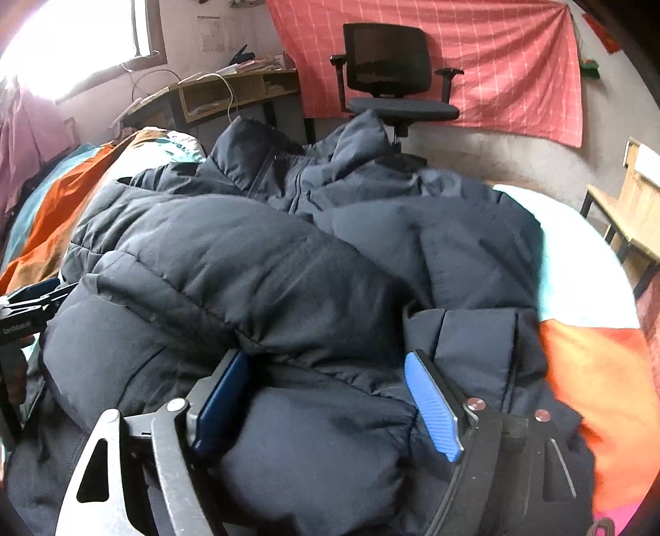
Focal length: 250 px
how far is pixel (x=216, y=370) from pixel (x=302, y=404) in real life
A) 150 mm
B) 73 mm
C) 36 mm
C
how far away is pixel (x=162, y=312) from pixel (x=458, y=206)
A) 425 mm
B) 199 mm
B
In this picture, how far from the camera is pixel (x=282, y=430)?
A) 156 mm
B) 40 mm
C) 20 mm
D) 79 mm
D
